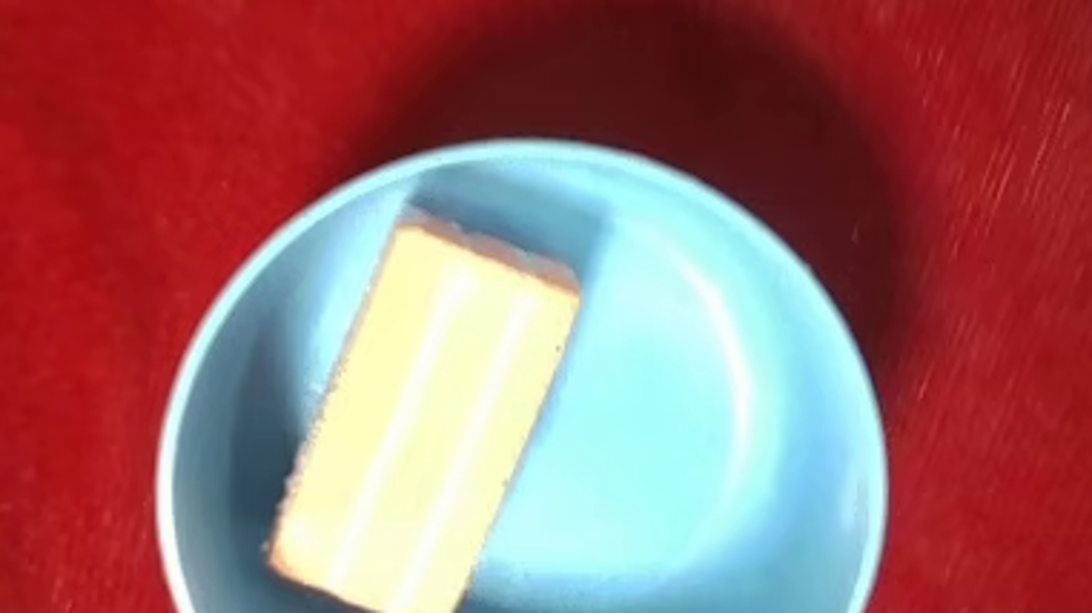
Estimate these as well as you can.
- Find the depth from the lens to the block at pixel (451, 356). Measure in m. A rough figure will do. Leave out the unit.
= 0.29
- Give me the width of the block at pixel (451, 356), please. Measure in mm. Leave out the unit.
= 34
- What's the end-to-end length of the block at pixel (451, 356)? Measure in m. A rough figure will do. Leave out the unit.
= 0.07
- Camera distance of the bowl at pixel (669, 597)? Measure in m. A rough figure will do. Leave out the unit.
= 0.33
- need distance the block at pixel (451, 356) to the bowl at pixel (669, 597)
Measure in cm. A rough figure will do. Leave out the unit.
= 7
